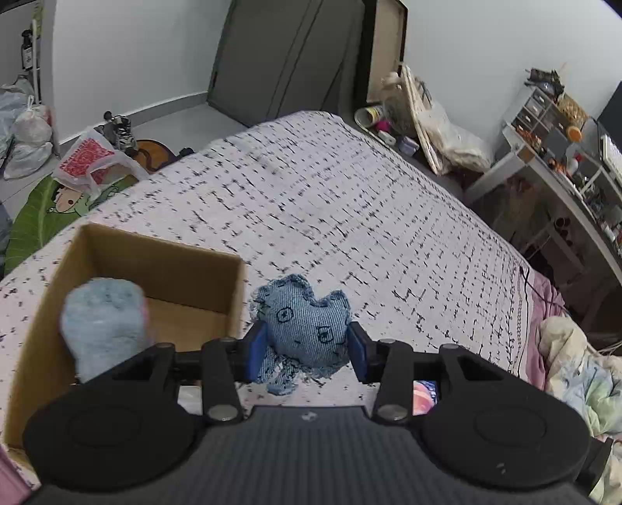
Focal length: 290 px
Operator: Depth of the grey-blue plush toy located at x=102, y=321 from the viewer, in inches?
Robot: ~6.6 inches
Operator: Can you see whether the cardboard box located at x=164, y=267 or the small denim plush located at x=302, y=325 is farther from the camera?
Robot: The cardboard box
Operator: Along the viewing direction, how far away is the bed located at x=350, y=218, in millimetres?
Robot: ~447 millimetres
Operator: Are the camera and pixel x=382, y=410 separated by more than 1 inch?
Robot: Yes
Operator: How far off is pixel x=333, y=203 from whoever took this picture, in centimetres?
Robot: ~44.9 centimetres
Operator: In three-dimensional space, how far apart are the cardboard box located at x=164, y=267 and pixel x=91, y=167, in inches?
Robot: ~34.7 inches
